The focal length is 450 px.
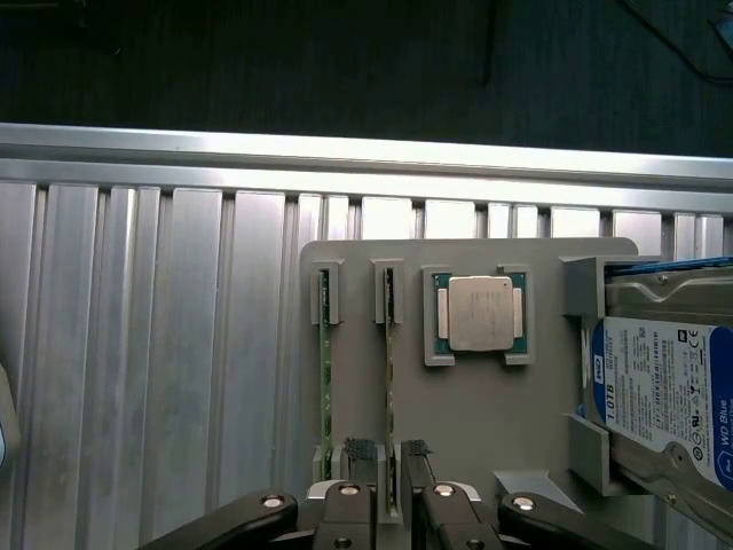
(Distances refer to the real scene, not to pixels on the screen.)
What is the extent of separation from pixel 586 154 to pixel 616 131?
3.534ft

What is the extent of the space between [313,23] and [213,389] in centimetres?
116.1

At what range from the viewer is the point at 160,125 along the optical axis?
113.6cm

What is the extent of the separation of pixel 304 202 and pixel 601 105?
118.8cm

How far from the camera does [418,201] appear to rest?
0.286 metres

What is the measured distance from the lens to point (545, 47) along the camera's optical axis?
46.65 inches

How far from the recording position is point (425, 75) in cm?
116.9

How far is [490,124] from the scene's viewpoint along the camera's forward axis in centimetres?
116.5

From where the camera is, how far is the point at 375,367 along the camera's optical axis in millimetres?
272

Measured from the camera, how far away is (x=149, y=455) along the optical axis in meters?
0.274

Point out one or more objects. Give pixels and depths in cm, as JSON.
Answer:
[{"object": "gray tray", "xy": [482, 413], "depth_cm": 27.2}, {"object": "ram", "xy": [391, 367], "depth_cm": 26.3}, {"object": "CPU", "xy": [480, 313], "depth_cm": 26.0}]

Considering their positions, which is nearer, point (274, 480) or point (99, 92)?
point (274, 480)

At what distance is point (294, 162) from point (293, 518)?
22.7cm

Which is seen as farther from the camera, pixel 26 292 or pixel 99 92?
pixel 99 92

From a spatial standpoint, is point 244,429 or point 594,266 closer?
point 594,266

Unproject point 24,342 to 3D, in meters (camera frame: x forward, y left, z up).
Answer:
(0.277, 0.212, -0.038)

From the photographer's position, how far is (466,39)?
117.9cm

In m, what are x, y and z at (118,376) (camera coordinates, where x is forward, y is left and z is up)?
(0.277, 0.153, -0.059)
